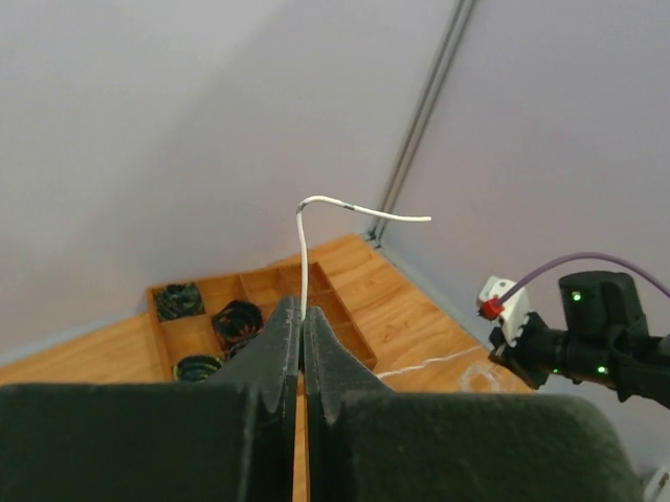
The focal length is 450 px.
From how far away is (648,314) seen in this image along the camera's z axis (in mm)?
777

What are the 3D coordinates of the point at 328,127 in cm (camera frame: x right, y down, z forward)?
(-1.4, -22.9, 83.8)

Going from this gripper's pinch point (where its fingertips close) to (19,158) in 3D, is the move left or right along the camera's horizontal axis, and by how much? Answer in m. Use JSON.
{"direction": "left", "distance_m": 0.368}

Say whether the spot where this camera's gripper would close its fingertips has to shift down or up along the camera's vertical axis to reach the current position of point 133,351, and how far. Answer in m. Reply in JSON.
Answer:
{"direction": "down", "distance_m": 0.150}

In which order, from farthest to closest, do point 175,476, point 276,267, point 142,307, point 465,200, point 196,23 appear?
point 465,200
point 276,267
point 142,307
point 196,23
point 175,476

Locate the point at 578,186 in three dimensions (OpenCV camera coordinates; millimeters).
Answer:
(415, -110, 800)

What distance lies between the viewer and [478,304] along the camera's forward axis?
57.1 cm

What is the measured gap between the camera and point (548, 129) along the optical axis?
0.810 metres

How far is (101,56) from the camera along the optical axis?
0.509 m

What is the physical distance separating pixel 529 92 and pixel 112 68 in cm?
67.5

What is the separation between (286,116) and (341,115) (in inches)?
5.19

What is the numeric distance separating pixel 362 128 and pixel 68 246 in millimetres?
570

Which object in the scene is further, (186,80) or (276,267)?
(276,267)

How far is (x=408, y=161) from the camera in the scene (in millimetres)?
1044

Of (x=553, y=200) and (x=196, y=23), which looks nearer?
(x=196, y=23)

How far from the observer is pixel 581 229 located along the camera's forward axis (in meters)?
0.816

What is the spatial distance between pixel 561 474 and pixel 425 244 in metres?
1.074

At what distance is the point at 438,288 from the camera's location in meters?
1.096

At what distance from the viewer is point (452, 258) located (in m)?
1.040

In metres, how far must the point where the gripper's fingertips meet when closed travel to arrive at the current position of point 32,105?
0.513

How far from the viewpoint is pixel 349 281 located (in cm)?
99.7

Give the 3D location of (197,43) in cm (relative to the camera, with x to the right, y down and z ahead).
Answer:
(-17.9, -26.9, 57.4)

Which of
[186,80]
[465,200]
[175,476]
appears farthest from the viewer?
[465,200]

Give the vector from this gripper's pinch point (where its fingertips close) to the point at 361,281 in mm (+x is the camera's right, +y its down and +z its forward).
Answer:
(68, 48, 859)

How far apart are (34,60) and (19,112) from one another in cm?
6.3

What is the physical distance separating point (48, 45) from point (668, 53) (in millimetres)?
802

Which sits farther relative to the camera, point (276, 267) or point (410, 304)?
point (410, 304)
